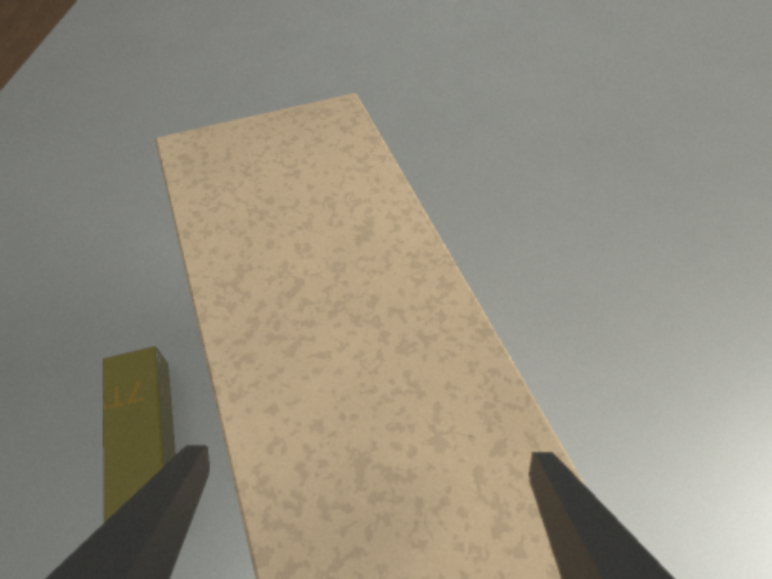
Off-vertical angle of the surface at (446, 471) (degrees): 90
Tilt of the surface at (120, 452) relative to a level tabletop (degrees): 0
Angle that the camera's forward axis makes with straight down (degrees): 34
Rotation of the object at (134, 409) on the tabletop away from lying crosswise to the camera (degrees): 73
